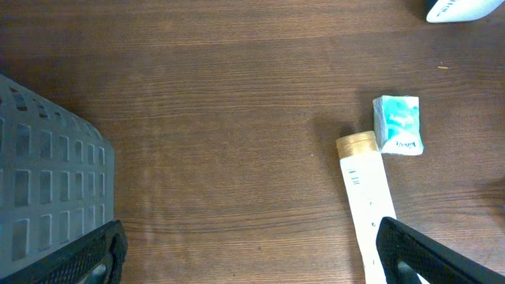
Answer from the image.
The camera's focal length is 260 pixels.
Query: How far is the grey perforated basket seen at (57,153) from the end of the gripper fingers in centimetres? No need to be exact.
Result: 22 centimetres
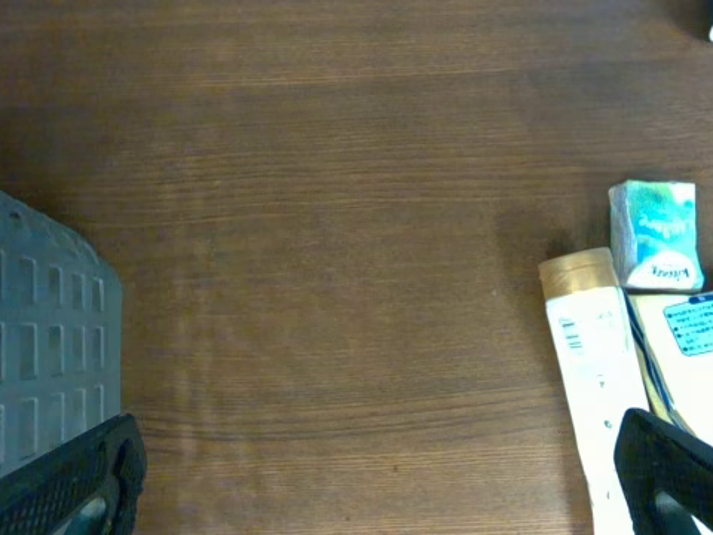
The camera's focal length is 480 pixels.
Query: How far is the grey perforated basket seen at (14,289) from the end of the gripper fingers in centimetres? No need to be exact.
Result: 22 centimetres
